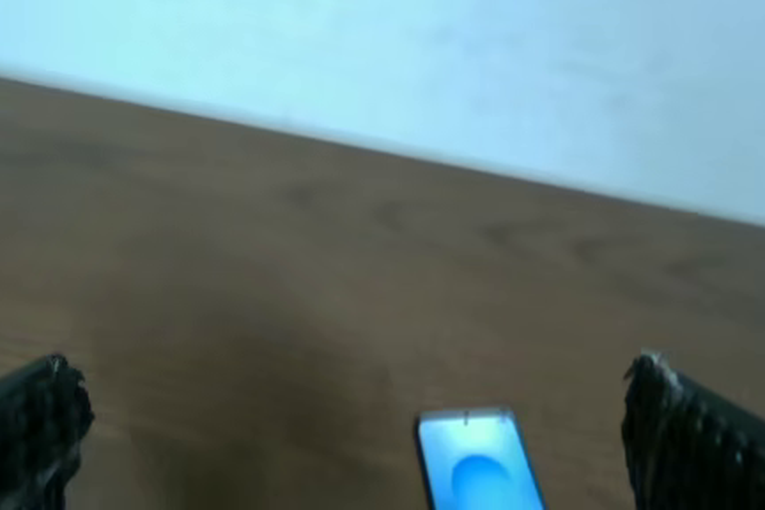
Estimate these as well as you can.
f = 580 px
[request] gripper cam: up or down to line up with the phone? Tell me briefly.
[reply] Down, in the image.
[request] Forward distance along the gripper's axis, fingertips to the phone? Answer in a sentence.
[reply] I'd say 200 millimeters.
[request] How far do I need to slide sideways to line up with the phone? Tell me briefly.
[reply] For the phone: 72 millimeters right.
